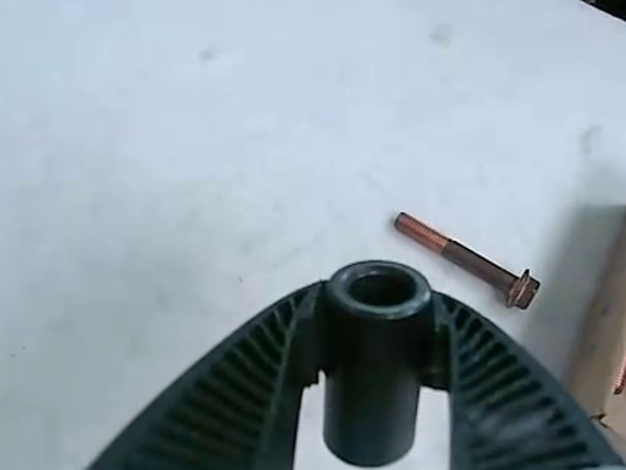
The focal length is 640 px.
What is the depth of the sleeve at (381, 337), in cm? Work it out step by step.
True size ≈ 4.2 cm
Endpoints: (377, 260), (388, 464)
Size in the image = √((388 − 377)² + (464 − 260)²) = 204 px
Distance = focal length × true size / size in the image = 640 × 4.2 / 204 = 13.2 cm
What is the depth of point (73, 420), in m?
0.24
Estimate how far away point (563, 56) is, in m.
0.42
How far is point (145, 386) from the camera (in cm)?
25.6
